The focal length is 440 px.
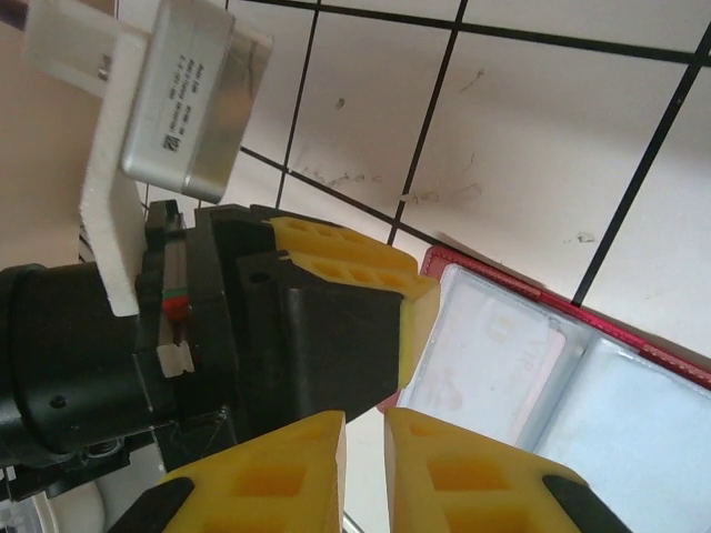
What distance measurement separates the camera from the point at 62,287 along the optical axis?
127 millimetres

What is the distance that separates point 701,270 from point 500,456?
13.7cm

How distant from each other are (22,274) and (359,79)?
0.190m

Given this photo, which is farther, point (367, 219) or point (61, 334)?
point (367, 219)

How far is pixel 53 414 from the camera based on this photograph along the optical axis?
11.8 centimetres

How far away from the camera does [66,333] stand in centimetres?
11.9

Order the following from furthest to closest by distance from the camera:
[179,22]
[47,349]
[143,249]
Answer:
[143,249]
[47,349]
[179,22]

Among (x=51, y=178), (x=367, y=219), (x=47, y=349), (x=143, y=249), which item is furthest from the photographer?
(x=51, y=178)

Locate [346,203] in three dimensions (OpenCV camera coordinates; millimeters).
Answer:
(-5, -41, 265)

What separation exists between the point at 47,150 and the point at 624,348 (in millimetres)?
599

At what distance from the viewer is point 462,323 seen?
0.212 metres

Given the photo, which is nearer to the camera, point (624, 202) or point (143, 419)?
point (143, 419)

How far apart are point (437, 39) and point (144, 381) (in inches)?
7.81

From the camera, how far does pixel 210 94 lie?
104 millimetres

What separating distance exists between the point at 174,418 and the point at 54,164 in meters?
0.538

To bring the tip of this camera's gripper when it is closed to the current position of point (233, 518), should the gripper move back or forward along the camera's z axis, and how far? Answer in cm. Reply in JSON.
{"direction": "back", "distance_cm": 3.6}

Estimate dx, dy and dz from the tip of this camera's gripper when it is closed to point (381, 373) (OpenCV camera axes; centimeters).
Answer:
(0.6, -0.2, 4.7)

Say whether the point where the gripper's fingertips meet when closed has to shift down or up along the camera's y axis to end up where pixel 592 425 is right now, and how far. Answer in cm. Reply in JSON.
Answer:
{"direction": "down", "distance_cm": 2.9}

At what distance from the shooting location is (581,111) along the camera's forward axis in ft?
0.574

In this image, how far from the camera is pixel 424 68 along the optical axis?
0.219m

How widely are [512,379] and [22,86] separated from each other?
0.562 m

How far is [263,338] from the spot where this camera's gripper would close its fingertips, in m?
0.045

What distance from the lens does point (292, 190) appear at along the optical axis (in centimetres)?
29.5

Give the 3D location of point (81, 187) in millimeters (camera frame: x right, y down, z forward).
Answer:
(-346, -106, 550)

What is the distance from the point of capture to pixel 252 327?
0.401 ft

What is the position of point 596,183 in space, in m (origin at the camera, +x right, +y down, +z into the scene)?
(0.097, -0.035, 0.175)

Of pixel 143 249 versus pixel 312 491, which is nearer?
pixel 312 491
